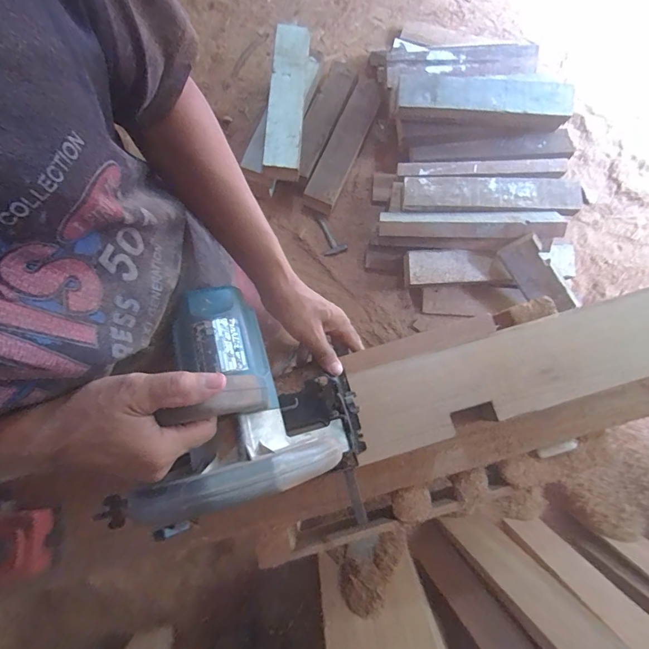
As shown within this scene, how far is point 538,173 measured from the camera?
1.21 m

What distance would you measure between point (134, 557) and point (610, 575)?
45.58 inches

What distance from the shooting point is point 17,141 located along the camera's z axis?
0.19 metres

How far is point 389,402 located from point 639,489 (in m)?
0.88

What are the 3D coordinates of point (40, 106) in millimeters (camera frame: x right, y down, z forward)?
(-146, -112, 196)

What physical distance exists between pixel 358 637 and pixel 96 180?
898 mm

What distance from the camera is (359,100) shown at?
143.7cm

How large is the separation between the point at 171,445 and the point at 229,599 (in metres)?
1.01

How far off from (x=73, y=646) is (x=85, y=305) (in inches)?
48.34

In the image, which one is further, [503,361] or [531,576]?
[531,576]

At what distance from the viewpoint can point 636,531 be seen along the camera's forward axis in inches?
33.67

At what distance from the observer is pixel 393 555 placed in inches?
35.95

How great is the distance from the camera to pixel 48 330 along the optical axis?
0.26 m

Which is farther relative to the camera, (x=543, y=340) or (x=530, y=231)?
(x=530, y=231)

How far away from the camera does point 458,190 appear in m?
1.20

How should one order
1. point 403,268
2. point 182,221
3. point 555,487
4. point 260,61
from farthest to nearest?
point 260,61, point 403,268, point 555,487, point 182,221

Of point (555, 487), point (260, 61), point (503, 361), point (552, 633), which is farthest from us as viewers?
point (260, 61)

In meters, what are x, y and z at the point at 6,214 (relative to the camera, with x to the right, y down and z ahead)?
(-0.169, -0.058, 0.202)

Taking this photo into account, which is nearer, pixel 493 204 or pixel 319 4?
pixel 493 204

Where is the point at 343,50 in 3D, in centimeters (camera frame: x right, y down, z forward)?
(7.7, -109.1, 151.4)

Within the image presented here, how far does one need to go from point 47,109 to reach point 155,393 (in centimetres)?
18.4

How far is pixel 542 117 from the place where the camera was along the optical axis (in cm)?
116.8

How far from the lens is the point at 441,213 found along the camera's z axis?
1183 millimetres
